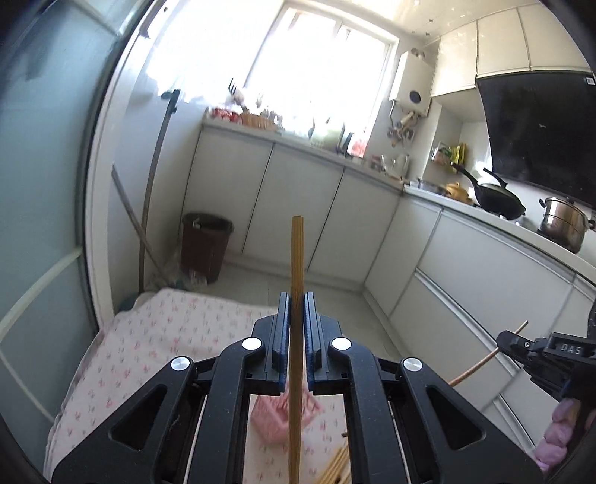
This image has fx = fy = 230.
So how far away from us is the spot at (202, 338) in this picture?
0.44 meters
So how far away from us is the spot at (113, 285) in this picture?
0.56 meters
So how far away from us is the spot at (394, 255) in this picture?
1.23 meters
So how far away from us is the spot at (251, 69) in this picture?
1.45 meters
